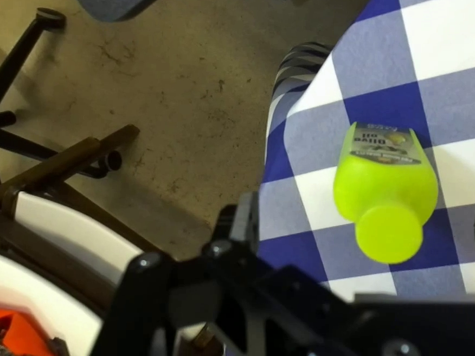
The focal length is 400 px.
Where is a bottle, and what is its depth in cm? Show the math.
Position in the image: (386, 183)
Opposite edges: (333, 180), (435, 205)
Span in the image = √((435 − 333)² + (205 − 180)²) = 105 px
True span ≈ 3.9 cm
Distance = focal length × true span / span in the image = 400 × 3.9 / 105 = 14.9 cm
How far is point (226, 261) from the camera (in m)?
0.109
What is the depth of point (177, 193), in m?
1.201
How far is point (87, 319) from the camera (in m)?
0.601
